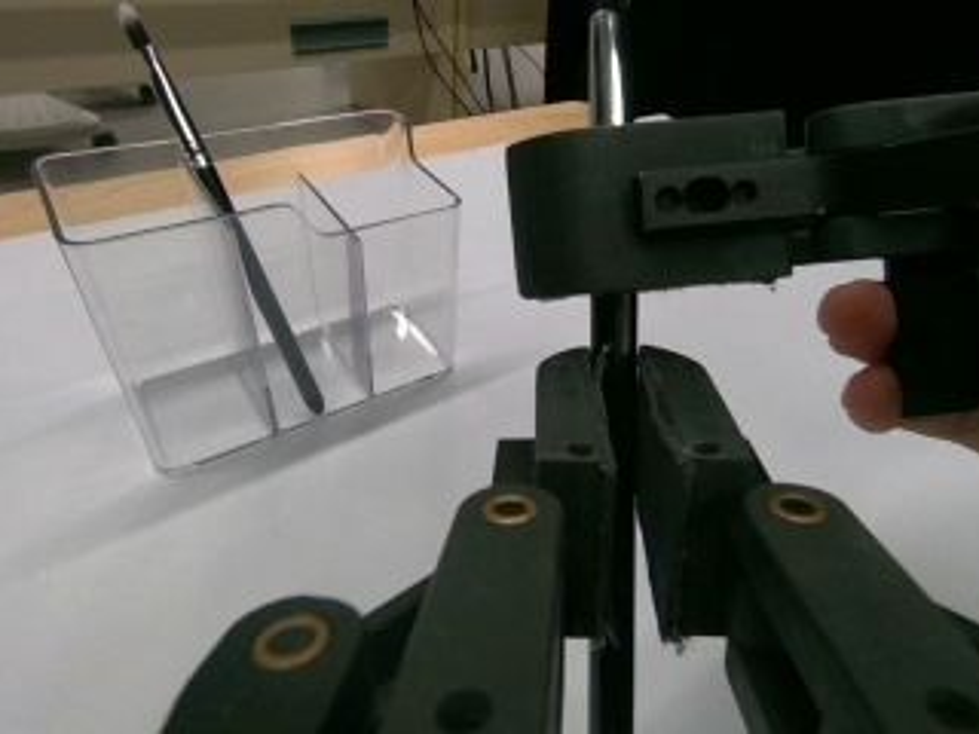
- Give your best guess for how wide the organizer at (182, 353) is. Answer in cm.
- 12.9 cm
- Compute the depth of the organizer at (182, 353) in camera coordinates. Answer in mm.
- 219 mm
